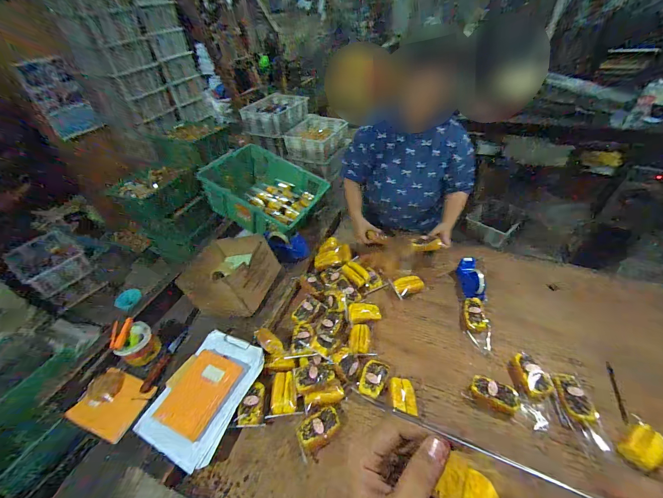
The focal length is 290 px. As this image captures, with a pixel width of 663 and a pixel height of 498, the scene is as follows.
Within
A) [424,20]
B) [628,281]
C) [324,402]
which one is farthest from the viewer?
[424,20]

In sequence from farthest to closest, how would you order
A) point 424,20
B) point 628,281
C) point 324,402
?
point 424,20 → point 628,281 → point 324,402

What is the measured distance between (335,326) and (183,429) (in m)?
0.513

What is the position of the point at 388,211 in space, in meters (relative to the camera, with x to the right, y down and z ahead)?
(0.255, -0.168, 1.285)

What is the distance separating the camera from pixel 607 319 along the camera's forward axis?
105.5 cm

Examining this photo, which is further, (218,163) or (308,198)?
(308,198)

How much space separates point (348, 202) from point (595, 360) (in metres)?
1.107

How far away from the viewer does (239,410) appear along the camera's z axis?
80.3 cm

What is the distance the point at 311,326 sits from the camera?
3.199 feet

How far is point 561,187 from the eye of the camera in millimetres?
1212

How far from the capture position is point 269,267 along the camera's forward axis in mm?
1090

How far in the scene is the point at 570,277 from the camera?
1.156 meters

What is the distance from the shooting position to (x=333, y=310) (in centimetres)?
103.2

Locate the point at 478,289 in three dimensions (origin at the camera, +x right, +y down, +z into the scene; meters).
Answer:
(0.527, 0.144, 1.034)

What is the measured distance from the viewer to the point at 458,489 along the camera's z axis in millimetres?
244

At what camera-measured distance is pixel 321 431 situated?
2.612ft

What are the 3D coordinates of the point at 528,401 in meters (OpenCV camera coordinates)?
(0.545, 0.422, 0.797)

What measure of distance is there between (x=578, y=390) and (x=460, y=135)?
3.140 ft

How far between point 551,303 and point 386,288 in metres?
0.698

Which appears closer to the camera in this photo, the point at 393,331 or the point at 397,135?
the point at 393,331

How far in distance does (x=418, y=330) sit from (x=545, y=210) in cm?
78.8

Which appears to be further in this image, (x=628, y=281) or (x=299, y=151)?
(x=299, y=151)

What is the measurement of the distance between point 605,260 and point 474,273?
1.658 ft
